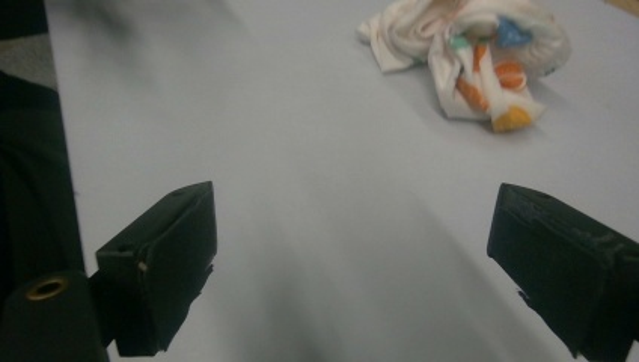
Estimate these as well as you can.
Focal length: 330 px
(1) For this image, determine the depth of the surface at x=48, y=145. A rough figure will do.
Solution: The estimated depth of the surface at x=48, y=145 from the camera is 26 cm.
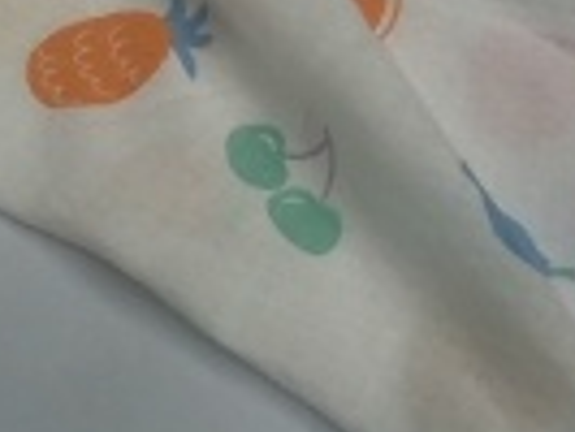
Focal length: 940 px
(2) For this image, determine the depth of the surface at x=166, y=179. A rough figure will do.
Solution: The estimated depth of the surface at x=166, y=179 from the camera is 18 cm.
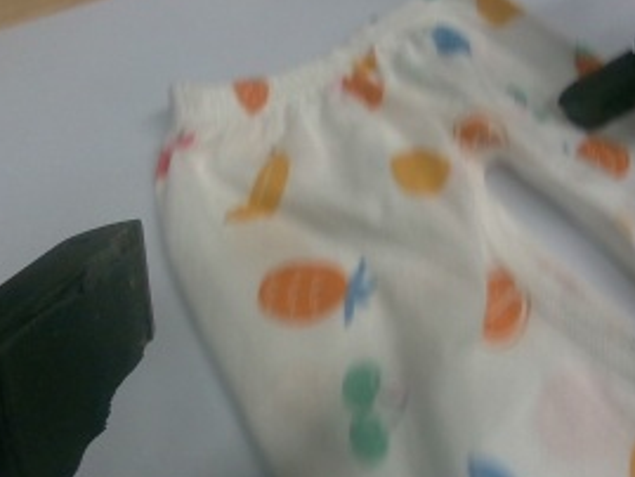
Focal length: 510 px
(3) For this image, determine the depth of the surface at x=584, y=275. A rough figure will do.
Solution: The estimated depth of the surface at x=584, y=275 from the camera is 21 cm.
